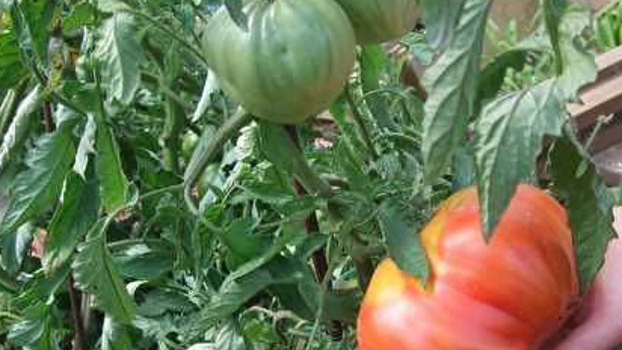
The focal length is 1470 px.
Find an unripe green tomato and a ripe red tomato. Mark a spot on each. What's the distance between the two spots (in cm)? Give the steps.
Unripe green tomato: pixel (283, 55), depth ≈ 78.9 cm
Ripe red tomato: pixel (470, 302), depth ≈ 87.0 cm
Difference across the image ≈ 17.6 cm
Depth difference = 87.0 - 78.9 = 8.1 cm
Total distance = sqrt(difference across the image^2 + depth difference^2) = sqrt(17.6^2 + 8.1^2) = 19.4 cm
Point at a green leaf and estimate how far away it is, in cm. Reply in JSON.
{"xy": [455, 83], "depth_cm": 70.3}
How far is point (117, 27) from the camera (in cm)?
88.6
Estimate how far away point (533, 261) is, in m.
0.867
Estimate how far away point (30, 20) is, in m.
0.932
